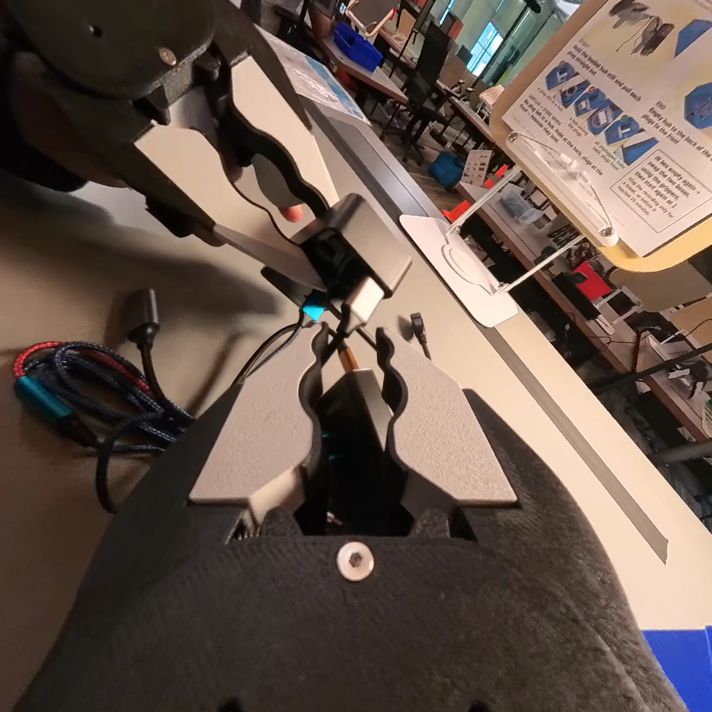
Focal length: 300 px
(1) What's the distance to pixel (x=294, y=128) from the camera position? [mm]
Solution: 153 mm.
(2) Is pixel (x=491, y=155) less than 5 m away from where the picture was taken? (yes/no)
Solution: Yes.
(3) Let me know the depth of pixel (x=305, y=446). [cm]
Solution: 8 cm.
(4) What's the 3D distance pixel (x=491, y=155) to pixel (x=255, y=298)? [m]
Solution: 4.41 m.
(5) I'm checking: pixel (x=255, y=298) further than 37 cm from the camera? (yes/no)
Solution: No.
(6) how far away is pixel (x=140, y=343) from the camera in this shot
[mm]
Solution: 166 mm.
